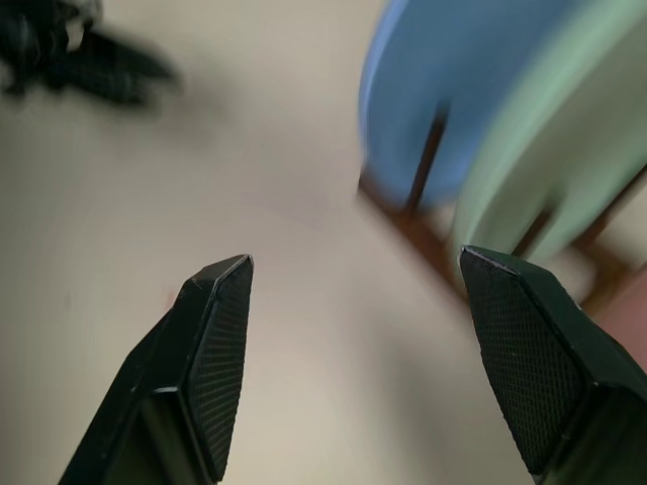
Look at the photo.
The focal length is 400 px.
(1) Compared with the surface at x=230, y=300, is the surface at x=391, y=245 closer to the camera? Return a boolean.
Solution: False
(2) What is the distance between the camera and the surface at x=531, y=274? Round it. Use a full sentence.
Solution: From the lens, the surface at x=531, y=274 is about 8 cm away.
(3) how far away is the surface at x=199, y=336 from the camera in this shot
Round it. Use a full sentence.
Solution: From the lens, the surface at x=199, y=336 is about 6 cm away.
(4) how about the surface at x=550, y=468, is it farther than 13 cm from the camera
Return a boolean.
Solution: False
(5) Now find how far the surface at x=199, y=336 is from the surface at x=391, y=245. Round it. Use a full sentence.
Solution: The surface at x=199, y=336 lies at a distance from the surface at x=391, y=245 of about 22 cm.
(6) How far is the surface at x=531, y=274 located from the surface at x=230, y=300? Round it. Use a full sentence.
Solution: The actual distance between the surface at x=531, y=274 and the surface at x=230, y=300 is close to 6 cm.
